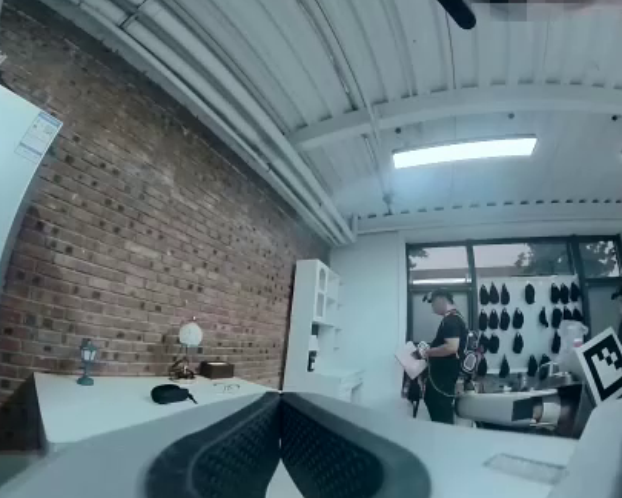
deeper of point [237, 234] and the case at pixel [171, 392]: point [237, 234]
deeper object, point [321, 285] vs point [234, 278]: point [321, 285]
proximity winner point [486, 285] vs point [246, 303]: point [246, 303]
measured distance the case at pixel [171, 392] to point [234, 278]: 1.08 m
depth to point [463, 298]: 2.97 m
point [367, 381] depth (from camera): 2.72 m
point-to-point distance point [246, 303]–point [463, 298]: 2.91 m
